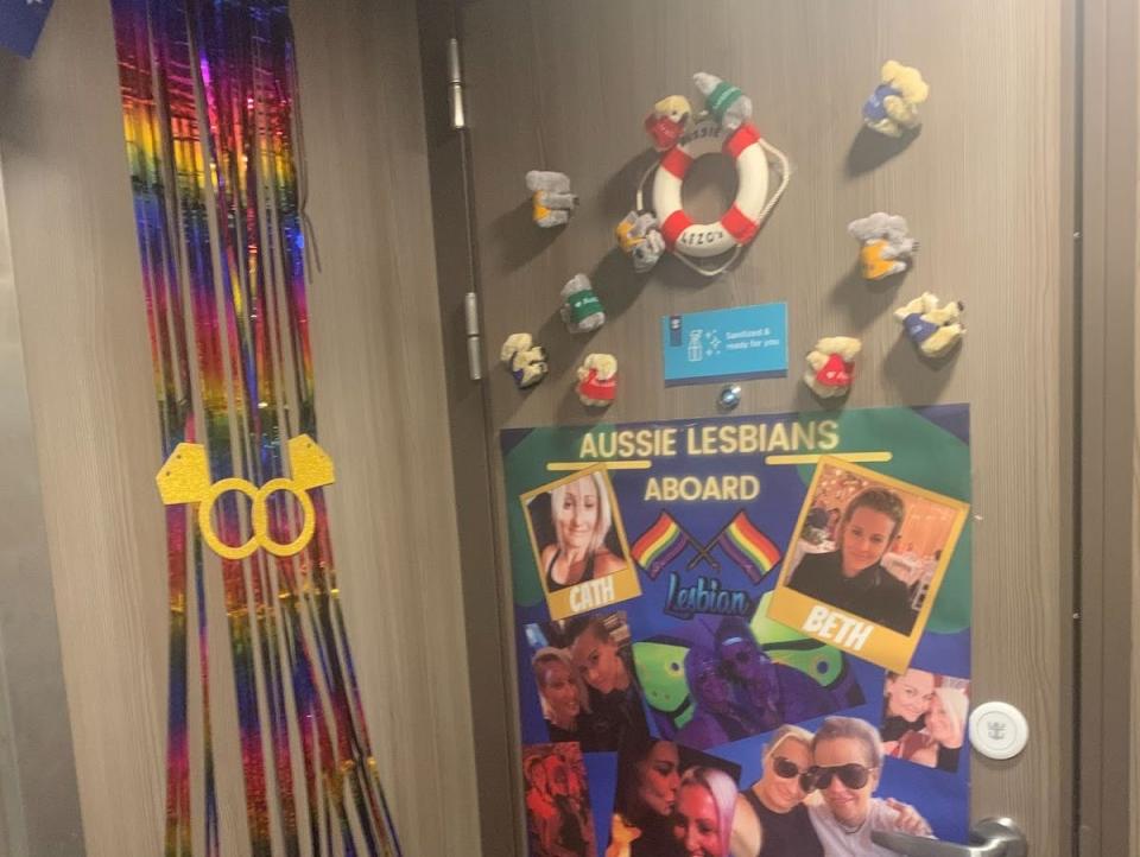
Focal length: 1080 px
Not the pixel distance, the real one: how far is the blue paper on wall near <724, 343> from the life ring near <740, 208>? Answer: 17 cm.
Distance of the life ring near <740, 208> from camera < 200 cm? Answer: Yes.
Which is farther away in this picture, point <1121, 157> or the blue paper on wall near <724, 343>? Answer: The blue paper on wall near <724, 343>.
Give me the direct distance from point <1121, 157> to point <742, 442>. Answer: 52 cm.
